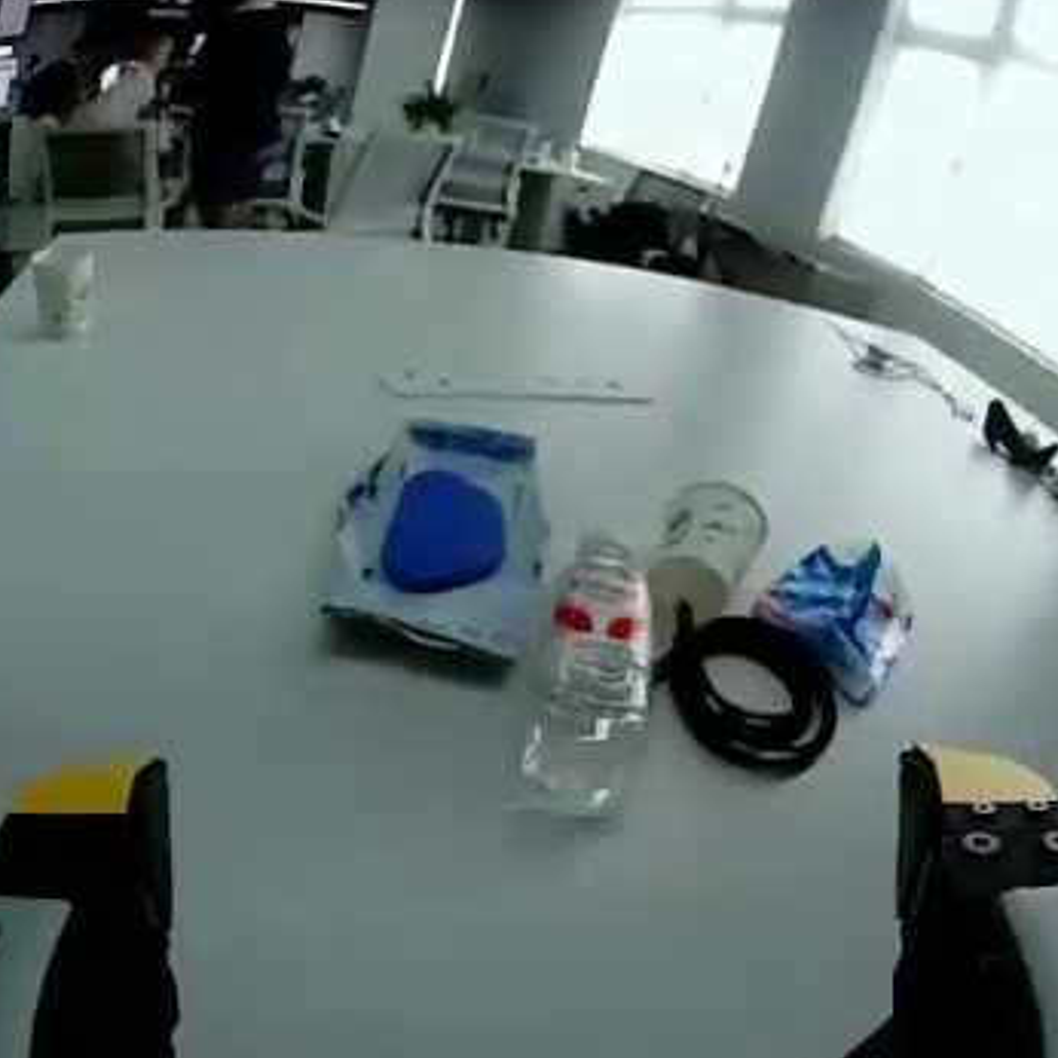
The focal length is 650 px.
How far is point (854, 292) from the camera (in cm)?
233.9
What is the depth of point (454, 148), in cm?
209.1
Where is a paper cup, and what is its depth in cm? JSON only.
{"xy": [713, 524], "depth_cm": 39.3}
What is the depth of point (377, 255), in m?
0.953
